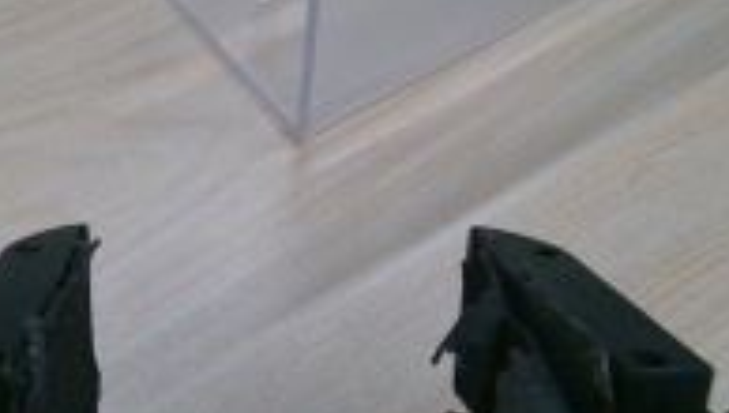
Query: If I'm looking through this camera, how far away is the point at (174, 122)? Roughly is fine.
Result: 7 in
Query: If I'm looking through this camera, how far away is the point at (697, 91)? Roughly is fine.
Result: 8 in
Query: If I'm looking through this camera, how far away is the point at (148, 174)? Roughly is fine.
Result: 7 in
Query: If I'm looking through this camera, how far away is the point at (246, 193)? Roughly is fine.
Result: 7 in
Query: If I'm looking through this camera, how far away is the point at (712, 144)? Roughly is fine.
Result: 8 in
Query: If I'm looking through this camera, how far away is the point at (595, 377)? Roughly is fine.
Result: 3 in
